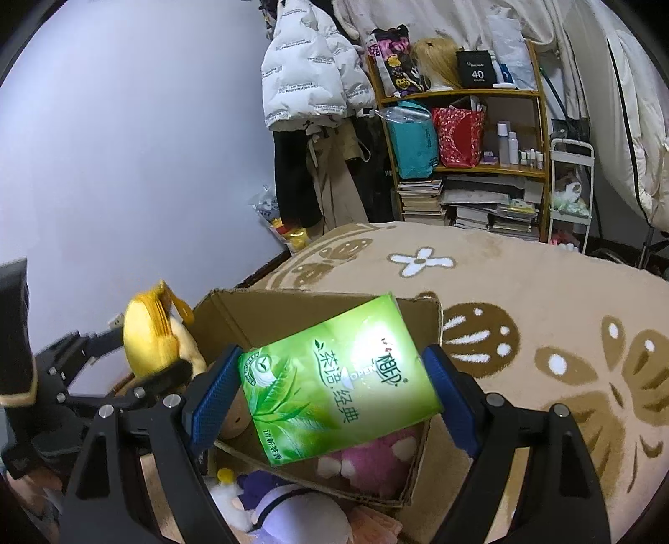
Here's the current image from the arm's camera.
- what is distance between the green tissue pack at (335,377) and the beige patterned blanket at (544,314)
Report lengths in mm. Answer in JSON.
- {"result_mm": 316}
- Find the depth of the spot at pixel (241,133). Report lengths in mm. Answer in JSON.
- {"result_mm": 1074}
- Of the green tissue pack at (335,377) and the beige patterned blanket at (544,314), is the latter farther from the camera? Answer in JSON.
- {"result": true}
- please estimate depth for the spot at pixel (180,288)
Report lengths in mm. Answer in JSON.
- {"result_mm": 1037}
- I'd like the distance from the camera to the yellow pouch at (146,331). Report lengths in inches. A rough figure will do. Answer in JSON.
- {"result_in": 6}
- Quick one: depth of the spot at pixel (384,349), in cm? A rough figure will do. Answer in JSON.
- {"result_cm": 9}
